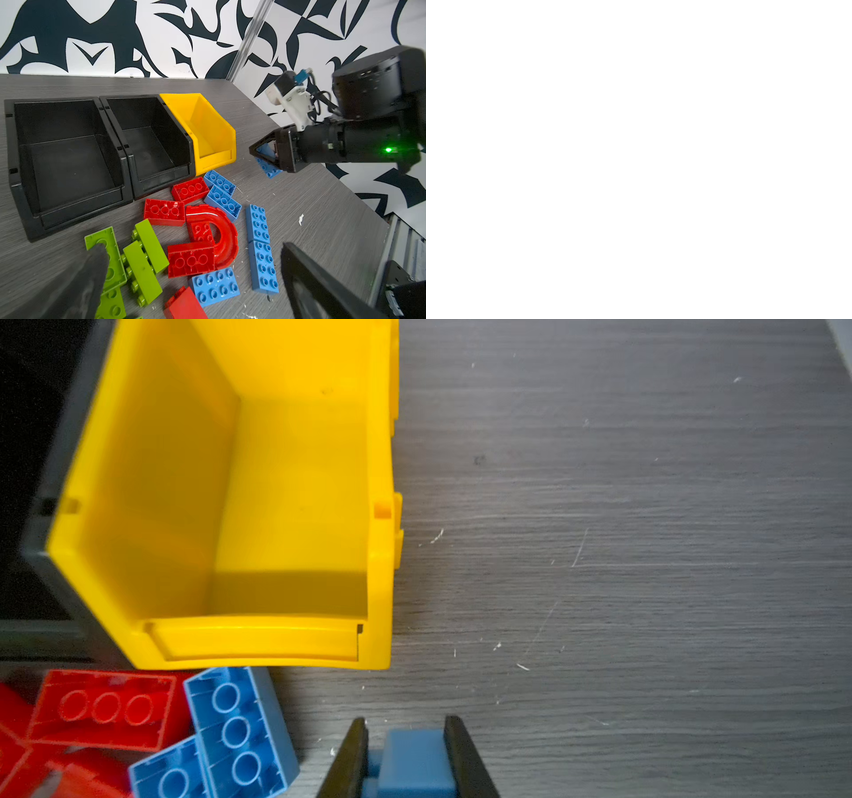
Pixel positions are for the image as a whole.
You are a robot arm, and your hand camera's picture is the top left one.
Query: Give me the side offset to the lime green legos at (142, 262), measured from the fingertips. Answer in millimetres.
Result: 58 millimetres left
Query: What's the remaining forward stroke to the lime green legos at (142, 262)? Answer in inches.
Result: 3.1 inches
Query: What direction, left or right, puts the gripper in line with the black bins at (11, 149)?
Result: Left
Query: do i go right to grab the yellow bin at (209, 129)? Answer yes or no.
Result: Yes
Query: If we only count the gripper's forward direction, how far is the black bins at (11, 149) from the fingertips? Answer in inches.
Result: 5.2 inches
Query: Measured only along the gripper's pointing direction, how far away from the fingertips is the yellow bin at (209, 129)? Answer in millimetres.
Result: 357 millimetres
